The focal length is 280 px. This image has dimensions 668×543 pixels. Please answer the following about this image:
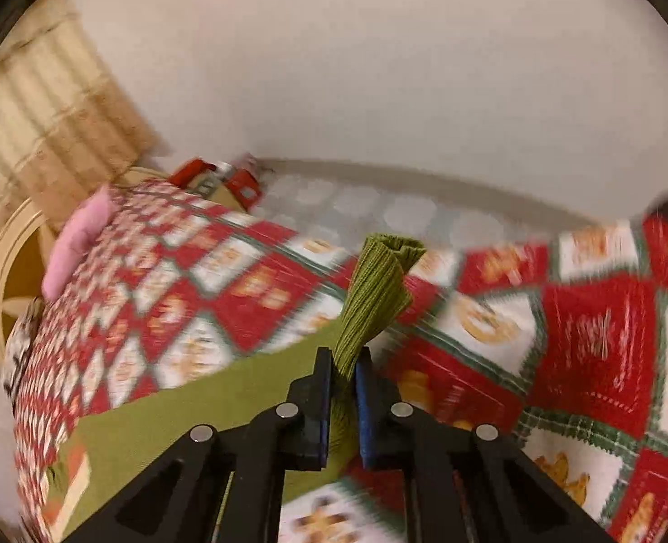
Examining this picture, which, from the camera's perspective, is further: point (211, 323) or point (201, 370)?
point (211, 323)

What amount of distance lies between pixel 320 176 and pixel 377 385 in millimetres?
1559

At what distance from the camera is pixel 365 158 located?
3.924 ft

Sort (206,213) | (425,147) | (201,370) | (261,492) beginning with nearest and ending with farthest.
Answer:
(261,492) → (201,370) → (206,213) → (425,147)

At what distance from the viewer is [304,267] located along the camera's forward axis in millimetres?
292

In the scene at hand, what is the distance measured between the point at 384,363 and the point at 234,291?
0.633 feet

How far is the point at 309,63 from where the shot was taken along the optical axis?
0.882 metres

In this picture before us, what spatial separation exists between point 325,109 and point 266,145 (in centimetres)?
62.7

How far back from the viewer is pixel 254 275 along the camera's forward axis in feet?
1.018

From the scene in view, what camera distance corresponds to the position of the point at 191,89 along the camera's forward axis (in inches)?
50.32

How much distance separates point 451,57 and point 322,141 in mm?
795

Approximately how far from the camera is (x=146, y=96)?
111.4 centimetres

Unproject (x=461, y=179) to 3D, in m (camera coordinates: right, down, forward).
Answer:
(0.484, -0.357, 0.956)

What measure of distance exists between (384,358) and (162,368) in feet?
0.816

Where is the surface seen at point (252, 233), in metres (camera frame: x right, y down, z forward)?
(-0.114, -0.054, 0.379)

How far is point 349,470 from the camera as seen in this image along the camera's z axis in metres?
0.141

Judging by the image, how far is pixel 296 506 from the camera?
0.133 meters

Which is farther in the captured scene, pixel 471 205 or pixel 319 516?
pixel 471 205

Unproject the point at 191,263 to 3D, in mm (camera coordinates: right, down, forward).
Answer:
(-214, -15, 385)

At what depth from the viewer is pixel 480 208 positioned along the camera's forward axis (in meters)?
1.003

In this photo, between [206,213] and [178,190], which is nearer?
[206,213]

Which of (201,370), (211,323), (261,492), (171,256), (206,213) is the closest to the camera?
(261,492)

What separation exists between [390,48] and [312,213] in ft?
2.987
